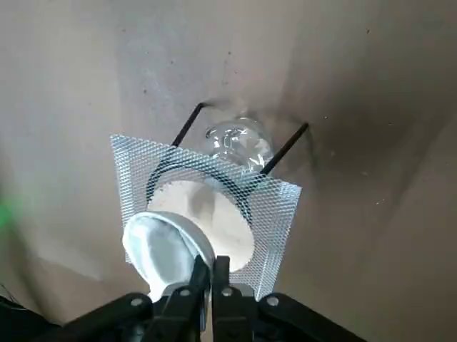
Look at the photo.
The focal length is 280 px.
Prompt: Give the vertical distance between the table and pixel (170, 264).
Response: about 167 millimetres

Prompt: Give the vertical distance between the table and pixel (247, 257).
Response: about 133 millimetres

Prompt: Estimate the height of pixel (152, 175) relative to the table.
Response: about 130 millimetres

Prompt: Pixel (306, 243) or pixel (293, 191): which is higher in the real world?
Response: pixel (293, 191)

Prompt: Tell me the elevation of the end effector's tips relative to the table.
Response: about 165 millimetres

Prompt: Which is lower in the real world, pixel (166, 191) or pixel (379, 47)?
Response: pixel (379, 47)

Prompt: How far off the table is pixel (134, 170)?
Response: about 131 millimetres

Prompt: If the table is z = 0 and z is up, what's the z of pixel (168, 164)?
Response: about 130 millimetres

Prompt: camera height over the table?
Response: about 262 millimetres

